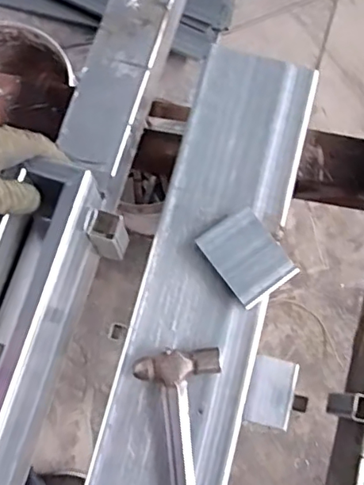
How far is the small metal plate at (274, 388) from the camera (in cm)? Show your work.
Opposite edges: (280, 358), (264, 425)
Physical span ≈ 7.9 cm
Apparent span = √((280 - 264)² + (425 - 358)²) = 69 px
Focal length ≈ 550 px
Depth = focal length × physical span / apparent span = 550 × 7.9 / 69 = 63.0 cm
